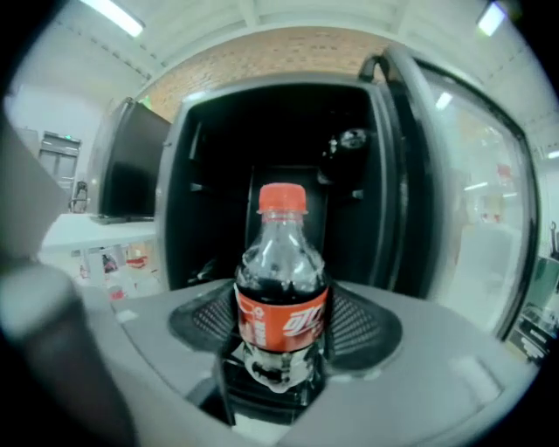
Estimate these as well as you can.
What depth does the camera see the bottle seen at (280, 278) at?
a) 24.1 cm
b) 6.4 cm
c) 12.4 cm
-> b
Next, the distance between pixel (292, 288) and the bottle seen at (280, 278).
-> 0.7 cm
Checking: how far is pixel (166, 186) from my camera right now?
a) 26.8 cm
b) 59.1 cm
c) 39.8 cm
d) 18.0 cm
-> d
